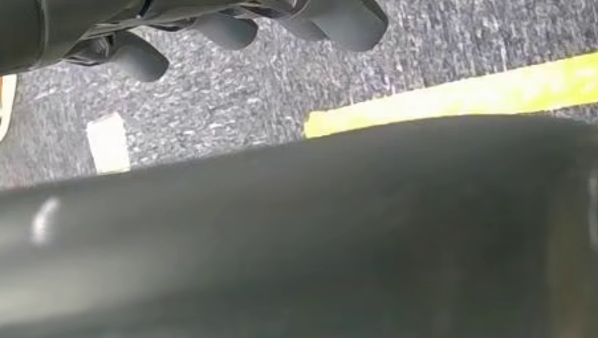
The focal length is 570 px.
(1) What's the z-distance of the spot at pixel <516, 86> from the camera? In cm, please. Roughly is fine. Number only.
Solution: 54
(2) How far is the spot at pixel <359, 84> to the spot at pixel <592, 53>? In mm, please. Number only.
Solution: 222
